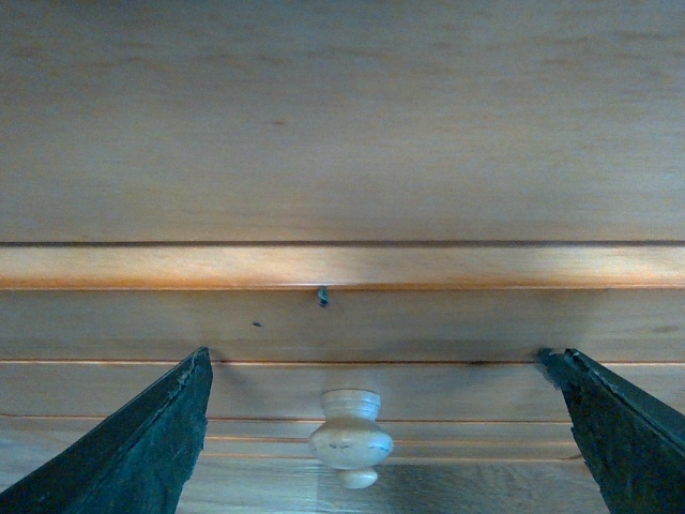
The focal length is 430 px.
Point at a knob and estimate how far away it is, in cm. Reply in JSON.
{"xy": [351, 438], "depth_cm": 11.1}
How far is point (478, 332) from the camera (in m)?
0.087
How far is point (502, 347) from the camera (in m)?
0.093
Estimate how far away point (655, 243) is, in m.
0.070
